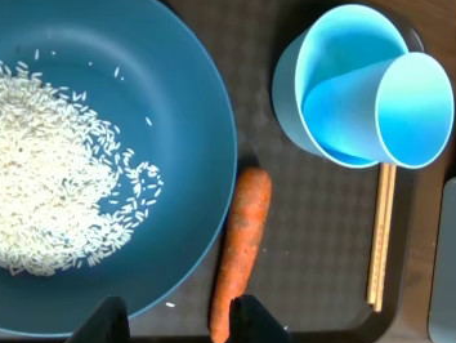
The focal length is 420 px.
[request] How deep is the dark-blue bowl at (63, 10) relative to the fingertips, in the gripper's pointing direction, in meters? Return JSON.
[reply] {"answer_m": 0.195}
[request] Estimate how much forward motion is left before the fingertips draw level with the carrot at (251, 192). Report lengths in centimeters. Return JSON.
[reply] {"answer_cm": 19.3}
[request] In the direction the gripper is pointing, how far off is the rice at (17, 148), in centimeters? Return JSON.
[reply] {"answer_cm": 16.2}
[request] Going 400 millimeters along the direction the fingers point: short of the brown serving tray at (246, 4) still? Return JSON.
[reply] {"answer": false}
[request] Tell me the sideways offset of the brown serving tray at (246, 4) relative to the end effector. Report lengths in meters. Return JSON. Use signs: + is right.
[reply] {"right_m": 0.052}
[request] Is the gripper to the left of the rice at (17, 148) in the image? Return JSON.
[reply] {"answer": false}
